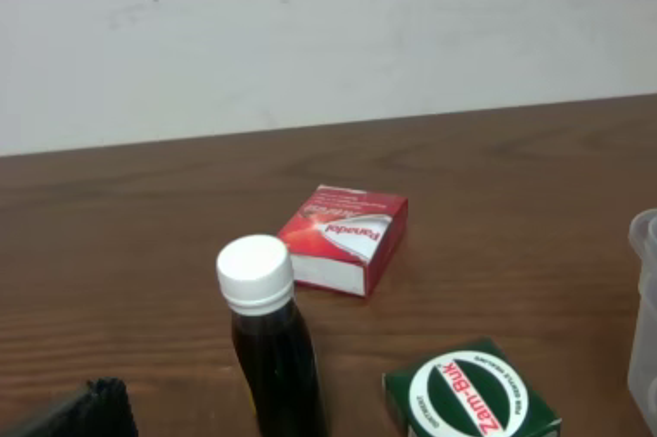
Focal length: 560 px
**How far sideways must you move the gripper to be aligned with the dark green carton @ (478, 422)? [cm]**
4.2 cm right, roughly.

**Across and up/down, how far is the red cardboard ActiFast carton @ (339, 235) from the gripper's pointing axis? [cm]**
Move 3.0 cm left and 11.0 cm down.

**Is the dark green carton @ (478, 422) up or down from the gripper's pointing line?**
Shift down.

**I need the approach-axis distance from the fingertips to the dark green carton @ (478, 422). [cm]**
That'd be 11.3 cm.

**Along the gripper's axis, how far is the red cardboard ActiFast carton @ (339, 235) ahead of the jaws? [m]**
About 0.254 m.

